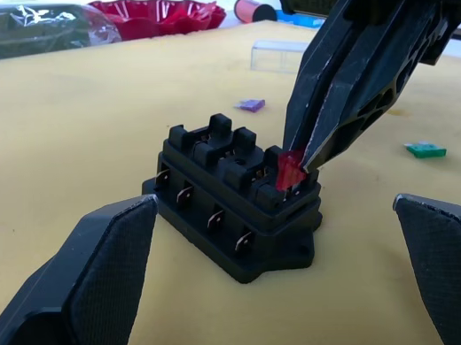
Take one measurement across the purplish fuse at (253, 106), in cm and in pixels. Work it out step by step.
Physical size ≈ 2.2 cm
Endpoints: (236, 106), (264, 106)
Size in the image = 264 − 236 = 28 px
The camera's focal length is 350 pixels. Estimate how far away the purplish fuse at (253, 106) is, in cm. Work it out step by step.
Depth = focal length × physical size / size in the image = 350 × 2.2 / 28 = 27.5 cm
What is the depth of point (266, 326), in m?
0.111
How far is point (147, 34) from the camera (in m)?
0.514
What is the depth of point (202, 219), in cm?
14.7
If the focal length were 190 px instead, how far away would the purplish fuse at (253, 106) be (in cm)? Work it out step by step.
Depth = focal length × physical size / size in the image = 190 × 2.2 / 28 = 14.9 cm
